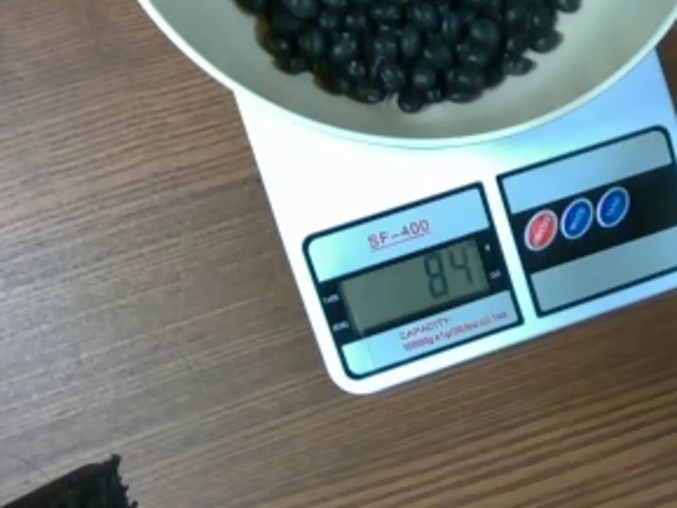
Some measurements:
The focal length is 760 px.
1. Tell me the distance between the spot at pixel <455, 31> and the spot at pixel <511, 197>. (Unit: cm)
Approx. 6.4 centimetres.
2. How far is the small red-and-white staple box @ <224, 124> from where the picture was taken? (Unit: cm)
Not in view.
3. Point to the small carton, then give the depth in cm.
Small carton not visible.
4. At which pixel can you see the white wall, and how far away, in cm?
White wall not visible.
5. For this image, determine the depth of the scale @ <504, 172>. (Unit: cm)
Approx. 27.1 centimetres.
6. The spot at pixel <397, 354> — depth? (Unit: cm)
Approx. 28.2 centimetres.
